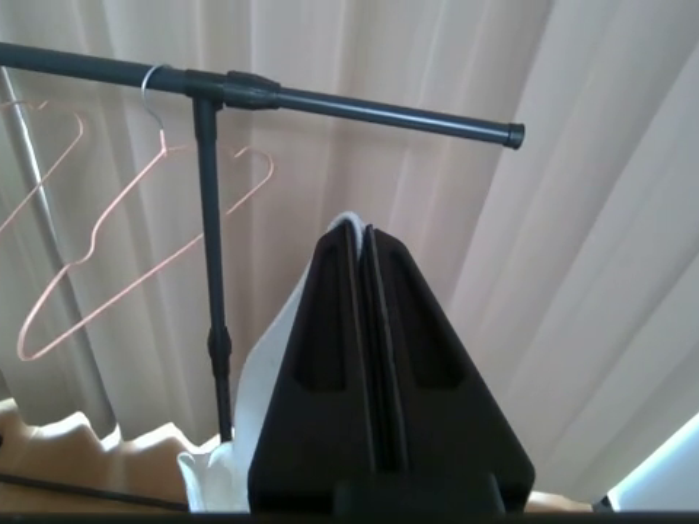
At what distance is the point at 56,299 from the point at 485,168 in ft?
3.055

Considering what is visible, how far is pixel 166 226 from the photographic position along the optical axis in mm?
866

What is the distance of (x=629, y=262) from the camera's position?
84.8 cm

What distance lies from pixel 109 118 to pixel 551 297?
2.766ft

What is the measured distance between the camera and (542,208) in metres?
0.791

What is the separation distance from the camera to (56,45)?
690 millimetres

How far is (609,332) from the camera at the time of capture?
967 mm

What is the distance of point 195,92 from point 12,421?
1.425 m

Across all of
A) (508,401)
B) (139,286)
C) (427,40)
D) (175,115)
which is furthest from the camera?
(508,401)

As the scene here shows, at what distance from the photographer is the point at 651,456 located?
4.054 feet

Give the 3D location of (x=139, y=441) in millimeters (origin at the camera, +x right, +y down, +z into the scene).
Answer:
(-623, 533, 1369)

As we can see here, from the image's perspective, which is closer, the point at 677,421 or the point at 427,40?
the point at 427,40

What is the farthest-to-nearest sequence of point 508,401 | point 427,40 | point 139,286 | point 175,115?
1. point 508,401
2. point 139,286
3. point 175,115
4. point 427,40

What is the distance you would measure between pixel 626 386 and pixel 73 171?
1.207 metres

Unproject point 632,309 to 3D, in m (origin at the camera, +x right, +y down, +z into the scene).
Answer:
(0.534, 0.089, 0.920)

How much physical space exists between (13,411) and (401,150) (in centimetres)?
141.2

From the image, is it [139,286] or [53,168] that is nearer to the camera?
[53,168]

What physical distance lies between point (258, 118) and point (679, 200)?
66.2 cm

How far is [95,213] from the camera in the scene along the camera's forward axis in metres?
0.877

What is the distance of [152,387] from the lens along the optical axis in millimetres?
1244

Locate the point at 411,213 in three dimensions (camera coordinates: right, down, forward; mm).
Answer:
(105, -83, 820)

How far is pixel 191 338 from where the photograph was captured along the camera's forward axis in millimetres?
1079
